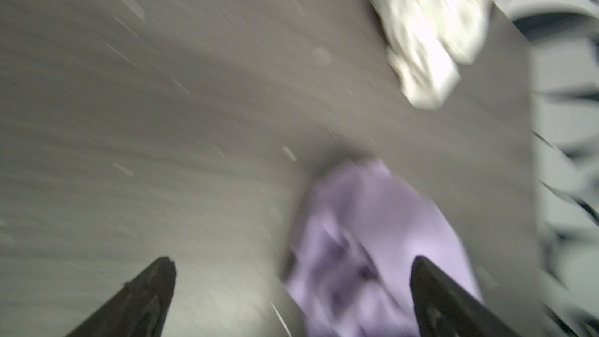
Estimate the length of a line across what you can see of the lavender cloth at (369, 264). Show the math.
Actual size ~ 14.9 cm
Opposite edges: (288, 291), (458, 237)
Size in pixels = sqrt((458 - 288)**2 + (291 - 237)**2) = 178 px
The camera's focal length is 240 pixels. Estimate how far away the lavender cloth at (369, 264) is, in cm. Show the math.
Distance = focal length * actual size / size in pixels = 240 * 14.9 / 178 = 20.1 cm
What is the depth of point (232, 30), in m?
0.230
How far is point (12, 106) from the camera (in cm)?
15.2
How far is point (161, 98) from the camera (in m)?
0.194
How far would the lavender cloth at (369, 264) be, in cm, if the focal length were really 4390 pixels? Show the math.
Distance = focal length * actual size / size in pixels = 4390 * 14.9 / 178 = 367.5 cm
